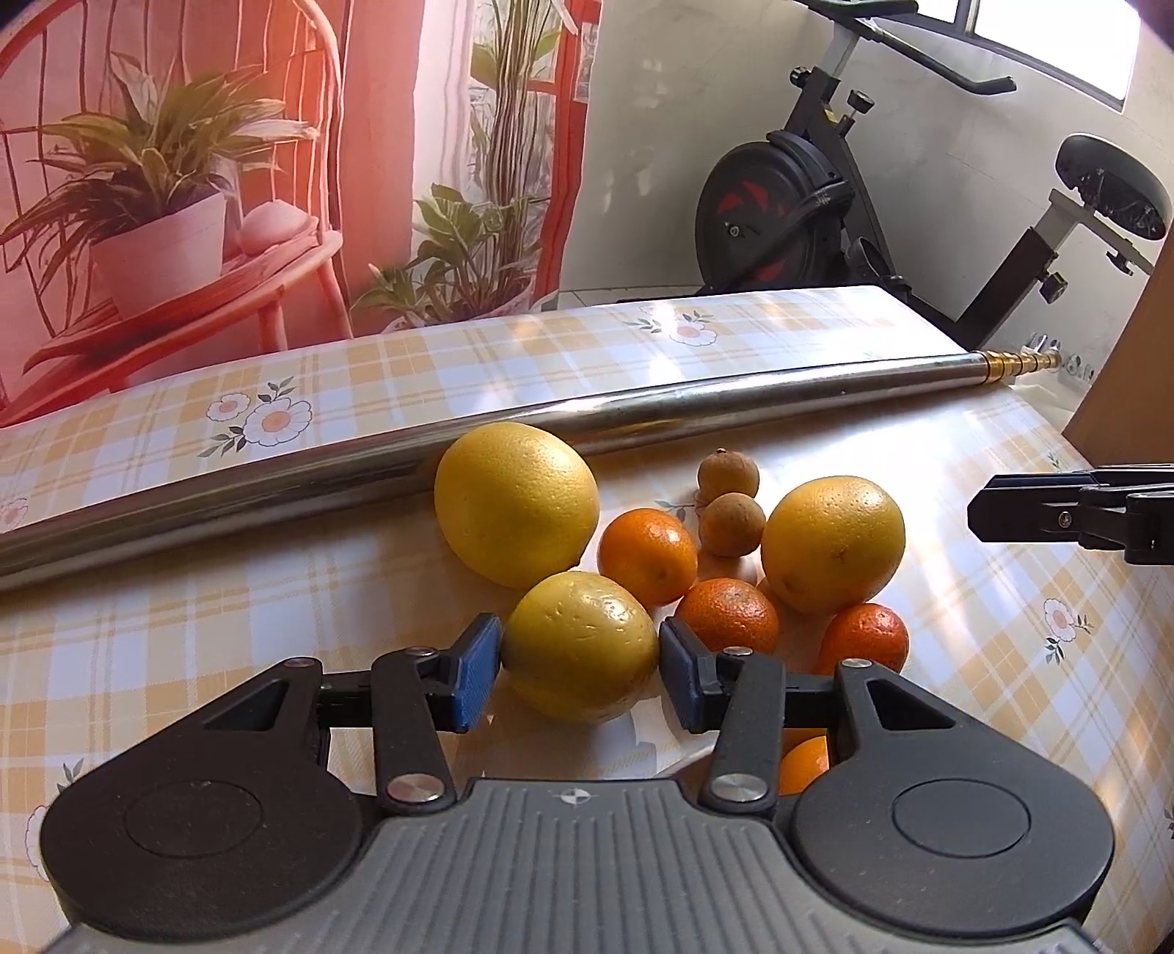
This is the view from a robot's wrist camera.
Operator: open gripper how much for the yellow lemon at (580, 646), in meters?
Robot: about 0.041 m
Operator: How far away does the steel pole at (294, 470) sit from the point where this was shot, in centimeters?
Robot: about 19.6 cm
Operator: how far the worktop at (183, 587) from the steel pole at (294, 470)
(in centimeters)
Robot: about 7.1 cm
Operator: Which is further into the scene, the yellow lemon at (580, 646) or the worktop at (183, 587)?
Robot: the worktop
